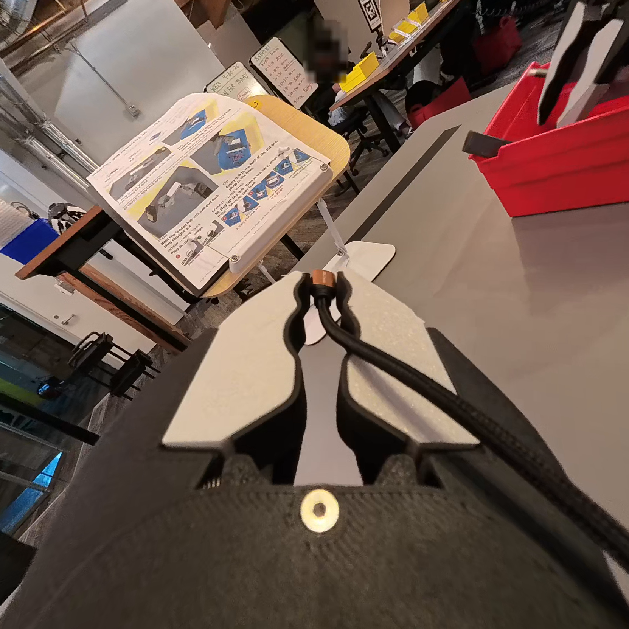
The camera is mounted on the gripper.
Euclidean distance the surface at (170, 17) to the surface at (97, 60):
1.1 meters
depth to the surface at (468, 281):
0.4 meters
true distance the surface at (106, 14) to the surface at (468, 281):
5.3 meters
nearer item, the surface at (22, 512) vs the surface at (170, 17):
The surface at (22, 512)
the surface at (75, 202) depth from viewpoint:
3.6 meters
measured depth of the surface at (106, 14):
3.4 meters
